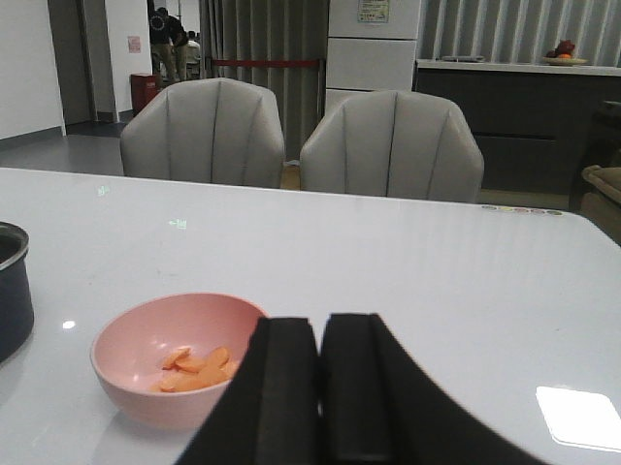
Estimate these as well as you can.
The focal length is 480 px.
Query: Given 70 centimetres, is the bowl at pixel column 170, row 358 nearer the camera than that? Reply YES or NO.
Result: YES
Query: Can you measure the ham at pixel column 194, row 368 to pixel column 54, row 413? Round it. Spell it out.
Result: eleven centimetres
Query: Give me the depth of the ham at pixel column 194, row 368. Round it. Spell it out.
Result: forty centimetres
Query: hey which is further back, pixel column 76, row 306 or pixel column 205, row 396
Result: pixel column 76, row 306
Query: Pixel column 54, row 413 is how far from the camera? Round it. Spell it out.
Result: thirty-seven centimetres
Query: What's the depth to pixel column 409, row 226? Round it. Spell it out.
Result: seventy-eight centimetres
